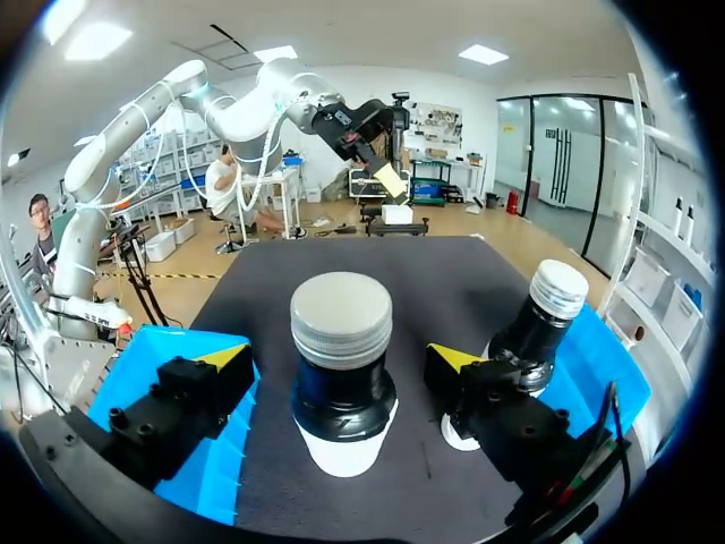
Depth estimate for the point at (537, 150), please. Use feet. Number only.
8.8
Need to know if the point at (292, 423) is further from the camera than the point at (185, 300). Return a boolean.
False
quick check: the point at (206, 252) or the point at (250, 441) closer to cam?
point at (250, 441)
